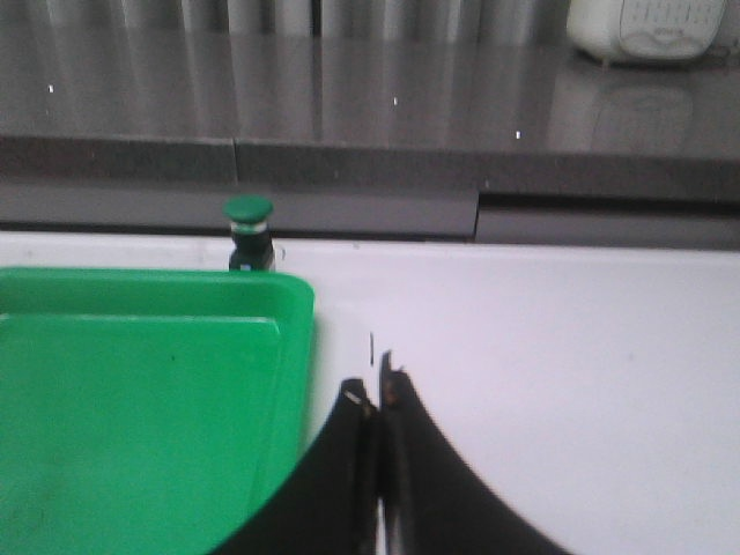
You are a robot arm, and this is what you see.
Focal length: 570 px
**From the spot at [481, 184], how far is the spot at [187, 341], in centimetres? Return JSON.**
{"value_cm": 28.6}

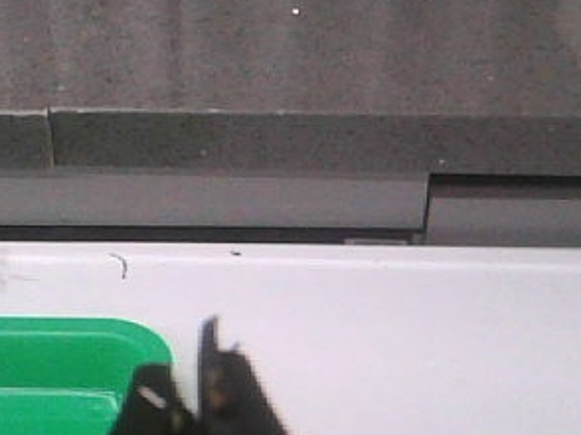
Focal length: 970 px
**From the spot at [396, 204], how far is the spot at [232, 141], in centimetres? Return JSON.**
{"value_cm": 11.3}

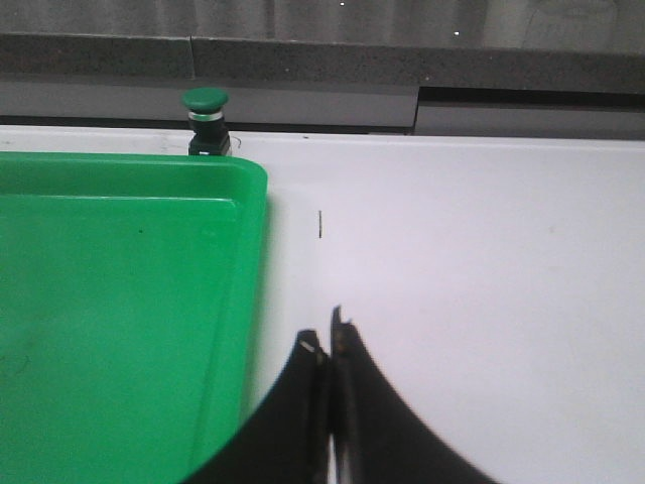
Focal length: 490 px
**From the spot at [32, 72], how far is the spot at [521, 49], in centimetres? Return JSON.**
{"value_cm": 46.5}

